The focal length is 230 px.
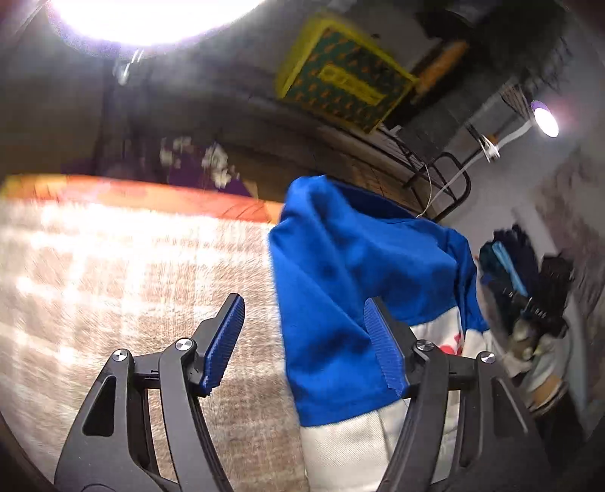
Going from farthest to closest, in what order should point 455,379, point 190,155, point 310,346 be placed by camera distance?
point 190,155, point 310,346, point 455,379

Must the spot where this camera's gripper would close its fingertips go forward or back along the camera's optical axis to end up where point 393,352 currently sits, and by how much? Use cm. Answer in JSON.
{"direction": "back", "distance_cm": 5.8}

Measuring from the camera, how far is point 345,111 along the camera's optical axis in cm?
62.2

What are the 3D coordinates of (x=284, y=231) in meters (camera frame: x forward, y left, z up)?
(0.171, 0.014, 0.007)

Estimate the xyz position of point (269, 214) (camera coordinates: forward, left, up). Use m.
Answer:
(0.197, 0.029, 0.023)

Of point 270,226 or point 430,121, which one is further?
point 430,121

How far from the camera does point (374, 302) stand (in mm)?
103

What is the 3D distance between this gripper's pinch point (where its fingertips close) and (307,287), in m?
0.02

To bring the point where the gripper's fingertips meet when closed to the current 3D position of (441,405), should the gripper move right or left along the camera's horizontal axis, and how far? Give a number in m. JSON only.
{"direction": "right", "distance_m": 0.039}

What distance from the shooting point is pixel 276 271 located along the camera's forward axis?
6.28 inches

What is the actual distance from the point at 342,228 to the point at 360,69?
580mm

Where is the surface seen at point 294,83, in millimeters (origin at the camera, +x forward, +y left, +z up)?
(529, 23, 427)

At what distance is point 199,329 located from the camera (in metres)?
0.08

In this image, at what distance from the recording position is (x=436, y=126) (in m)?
0.59

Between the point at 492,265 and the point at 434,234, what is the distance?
356 millimetres

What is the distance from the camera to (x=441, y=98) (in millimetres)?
543

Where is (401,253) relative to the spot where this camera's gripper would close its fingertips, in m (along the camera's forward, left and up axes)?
(0.063, -0.087, 0.024)

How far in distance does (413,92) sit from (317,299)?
0.77 metres

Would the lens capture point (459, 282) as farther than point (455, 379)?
Yes

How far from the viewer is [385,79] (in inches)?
20.95

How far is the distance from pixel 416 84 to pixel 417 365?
81.0cm

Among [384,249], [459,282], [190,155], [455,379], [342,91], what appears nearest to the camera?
[455,379]

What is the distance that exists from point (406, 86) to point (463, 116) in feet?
0.66

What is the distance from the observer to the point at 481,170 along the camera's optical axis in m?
1.26

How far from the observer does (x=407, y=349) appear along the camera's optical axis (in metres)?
0.07

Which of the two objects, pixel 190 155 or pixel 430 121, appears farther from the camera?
pixel 430 121
